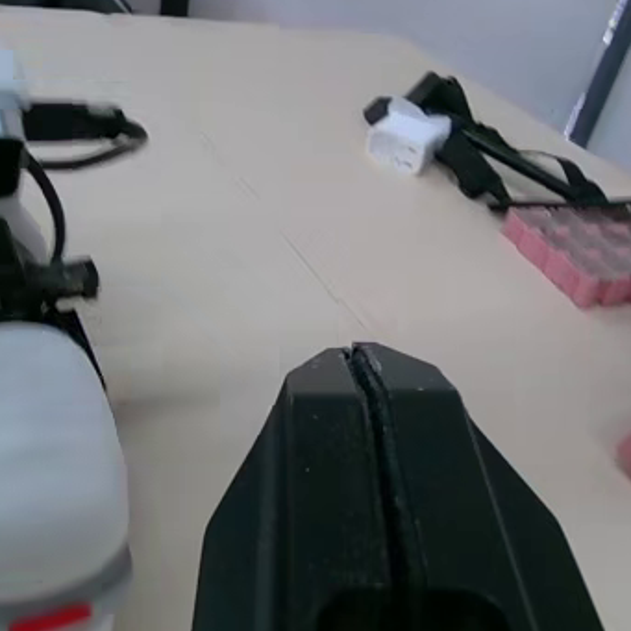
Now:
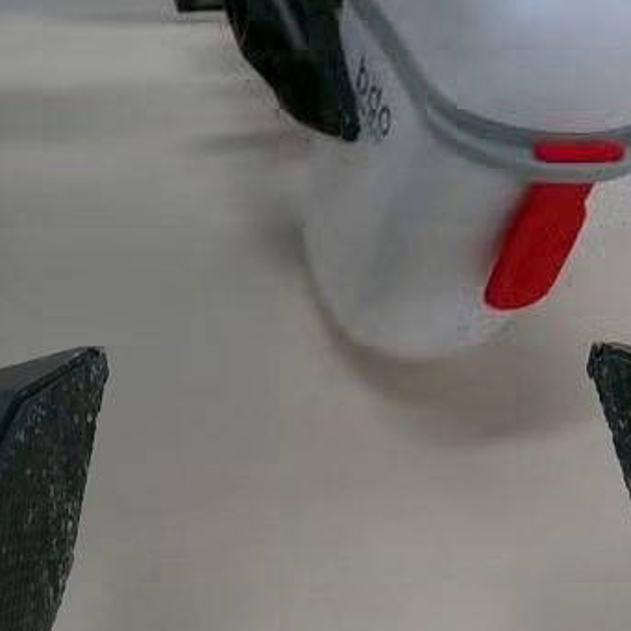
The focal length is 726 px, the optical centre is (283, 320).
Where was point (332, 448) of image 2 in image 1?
out of view
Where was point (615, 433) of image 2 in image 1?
on the gripper
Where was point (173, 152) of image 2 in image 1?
out of view
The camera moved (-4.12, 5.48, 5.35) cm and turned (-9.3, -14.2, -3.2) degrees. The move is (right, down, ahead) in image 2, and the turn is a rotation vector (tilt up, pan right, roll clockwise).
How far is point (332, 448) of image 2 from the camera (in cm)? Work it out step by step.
Match in image 1: out of view, so can't triangulate
Depth ~ 17.5 cm
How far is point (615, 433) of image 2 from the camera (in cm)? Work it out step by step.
Match in image 1: it moves with the camera, so can't triangulate
Depth ~ 10.0 cm
